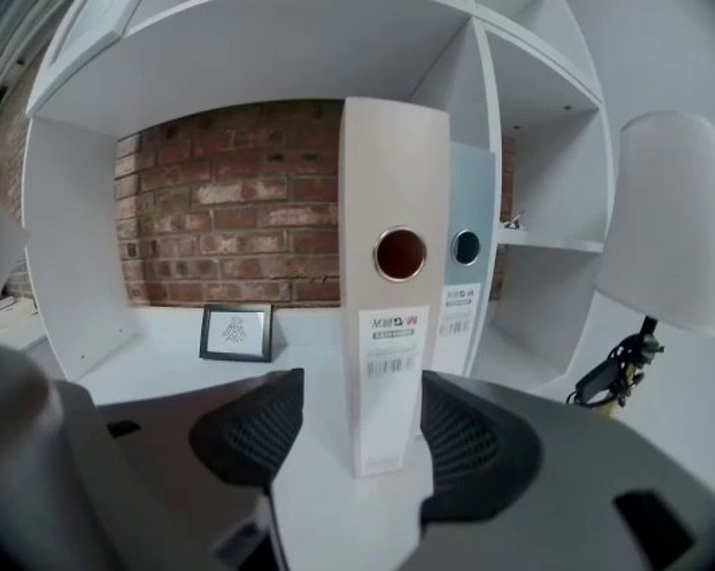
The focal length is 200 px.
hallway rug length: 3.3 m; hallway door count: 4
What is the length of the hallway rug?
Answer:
3.3 m
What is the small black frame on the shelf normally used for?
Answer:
Displaying a picture
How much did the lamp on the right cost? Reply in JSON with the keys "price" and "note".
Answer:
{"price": null, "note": "The photo doesn't show what the lamp cost."}
How far does the spot at pixel 219,142 lie from the point of view of this shot?
Answer:
Around 0.348m.
How much distance separates the camera from the spot at pixel 323,263?
Answer:
Approximately 0.463m.
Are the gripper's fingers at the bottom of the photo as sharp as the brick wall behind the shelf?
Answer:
No, the gripper's fingers look blurrier than the brick wall.
